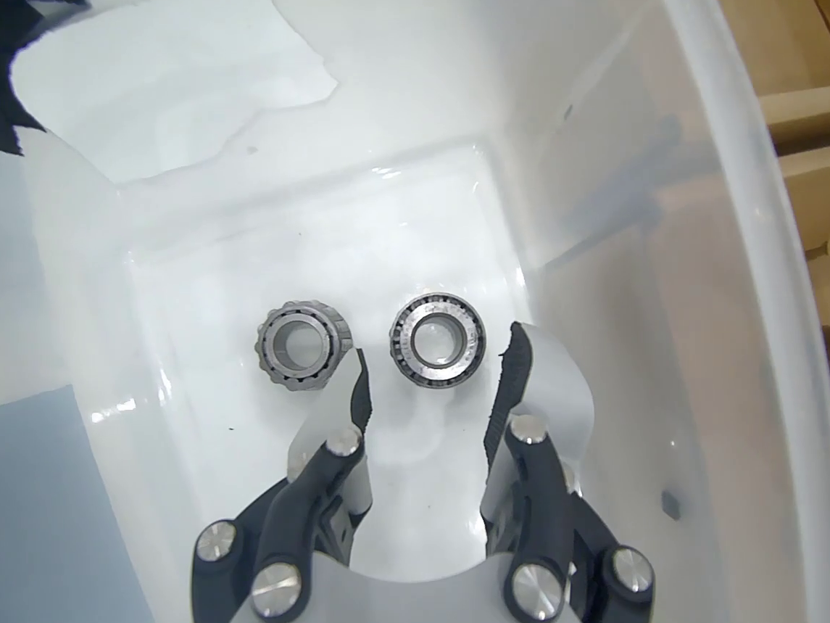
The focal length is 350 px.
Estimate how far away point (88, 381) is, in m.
0.15
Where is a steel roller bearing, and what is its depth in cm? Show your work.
Location: (304, 338)
Opposite edges: (273, 381), (327, 305)
Span in the image = √((327 − 273)² + (381 − 305)²) = 93 px
Actual span ≈ 3.7 cm
Distance = focal length × actual span ÷ span in the image = 350 × 3.7 ÷ 93 = 13.9 cm
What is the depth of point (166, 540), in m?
0.15
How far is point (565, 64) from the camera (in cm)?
9.2
